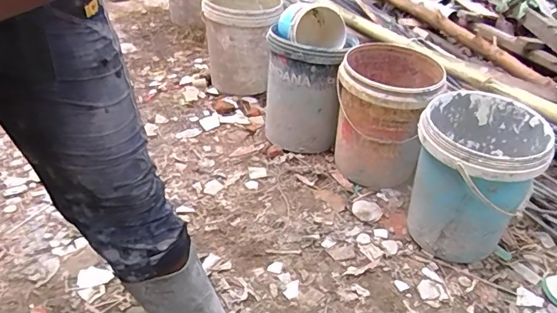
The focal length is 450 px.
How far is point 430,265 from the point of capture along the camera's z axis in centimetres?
116.8

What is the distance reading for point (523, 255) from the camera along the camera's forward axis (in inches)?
47.51

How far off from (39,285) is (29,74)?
734 mm

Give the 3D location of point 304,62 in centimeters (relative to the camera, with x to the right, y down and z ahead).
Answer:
(8.3, -29.1, 140.3)

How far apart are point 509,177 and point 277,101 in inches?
30.94

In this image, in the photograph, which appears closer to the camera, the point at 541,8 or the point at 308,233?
the point at 308,233

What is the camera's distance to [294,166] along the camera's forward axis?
1.497 metres

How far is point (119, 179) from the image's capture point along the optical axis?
62.9cm

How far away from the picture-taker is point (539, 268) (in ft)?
3.842

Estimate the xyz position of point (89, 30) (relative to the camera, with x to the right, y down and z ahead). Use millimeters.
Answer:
(-221, -148, 566)

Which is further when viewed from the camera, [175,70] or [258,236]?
[175,70]

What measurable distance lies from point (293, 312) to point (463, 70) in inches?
47.36

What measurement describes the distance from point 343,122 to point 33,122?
3.094ft

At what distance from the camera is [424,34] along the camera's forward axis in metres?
2.245

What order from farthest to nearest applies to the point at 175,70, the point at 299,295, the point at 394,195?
the point at 175,70
the point at 394,195
the point at 299,295

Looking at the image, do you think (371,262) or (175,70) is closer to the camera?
(371,262)

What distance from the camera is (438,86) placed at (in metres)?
1.245

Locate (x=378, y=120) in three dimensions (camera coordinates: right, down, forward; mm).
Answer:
(282, -101, 1251)

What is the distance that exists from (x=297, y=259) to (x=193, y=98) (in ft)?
3.044

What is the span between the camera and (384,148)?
4.256 ft

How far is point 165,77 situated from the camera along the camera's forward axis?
1986 mm

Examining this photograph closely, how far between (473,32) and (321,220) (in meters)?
1.462

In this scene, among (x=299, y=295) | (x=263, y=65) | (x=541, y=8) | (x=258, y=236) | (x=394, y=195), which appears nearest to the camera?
(x=299, y=295)
